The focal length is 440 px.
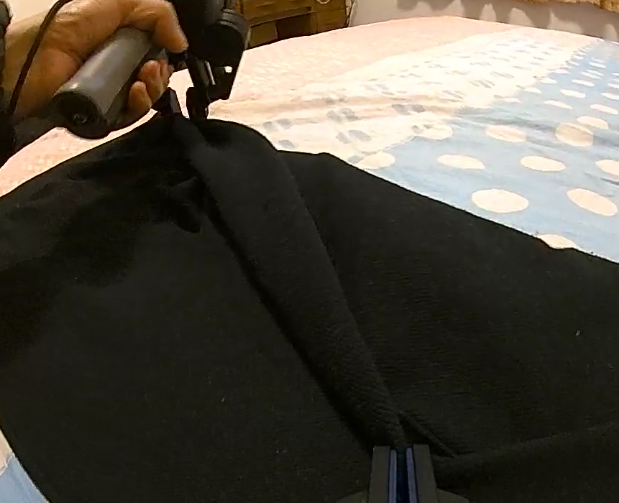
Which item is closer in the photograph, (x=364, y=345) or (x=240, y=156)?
(x=364, y=345)

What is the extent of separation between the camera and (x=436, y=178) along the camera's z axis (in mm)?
245

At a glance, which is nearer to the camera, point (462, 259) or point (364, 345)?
point (364, 345)

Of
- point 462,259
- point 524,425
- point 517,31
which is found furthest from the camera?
point 517,31

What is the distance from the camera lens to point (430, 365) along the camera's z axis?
13.3 centimetres

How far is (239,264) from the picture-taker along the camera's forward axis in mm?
194

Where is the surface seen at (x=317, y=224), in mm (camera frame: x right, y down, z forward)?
(3, -12, 193)

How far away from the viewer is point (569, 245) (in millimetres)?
179

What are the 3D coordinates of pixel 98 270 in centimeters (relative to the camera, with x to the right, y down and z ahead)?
(-10.9, 0.5, 20.9)

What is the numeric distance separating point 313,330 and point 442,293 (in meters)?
0.047

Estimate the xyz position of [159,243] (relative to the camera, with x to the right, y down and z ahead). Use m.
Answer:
(-0.077, -0.006, 0.219)

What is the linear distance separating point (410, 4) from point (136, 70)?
234.2cm

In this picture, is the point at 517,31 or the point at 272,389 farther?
the point at 517,31

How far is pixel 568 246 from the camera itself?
17.9 centimetres

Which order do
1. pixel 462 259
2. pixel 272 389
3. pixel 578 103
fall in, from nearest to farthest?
pixel 272 389 → pixel 462 259 → pixel 578 103

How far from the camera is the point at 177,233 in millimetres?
225

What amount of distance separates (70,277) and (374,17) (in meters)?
2.517

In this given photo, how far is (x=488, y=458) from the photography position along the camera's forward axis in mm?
101

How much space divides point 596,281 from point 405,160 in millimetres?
151

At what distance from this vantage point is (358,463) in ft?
0.372

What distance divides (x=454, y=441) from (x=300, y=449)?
0.045 m

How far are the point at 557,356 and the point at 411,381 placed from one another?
0.050 m

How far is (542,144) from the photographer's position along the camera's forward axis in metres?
0.284
